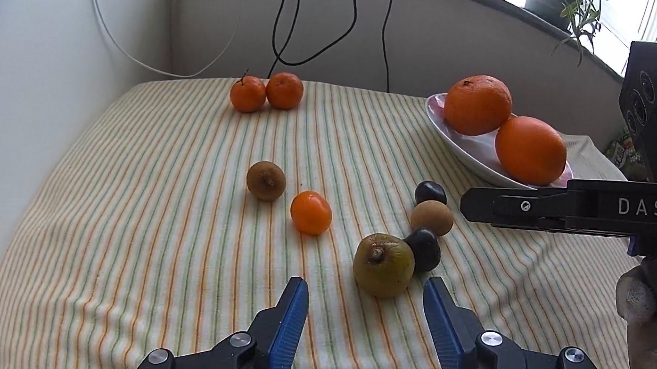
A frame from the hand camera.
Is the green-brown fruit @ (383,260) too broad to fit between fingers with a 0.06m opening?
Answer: no
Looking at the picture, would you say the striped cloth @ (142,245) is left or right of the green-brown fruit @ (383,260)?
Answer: left
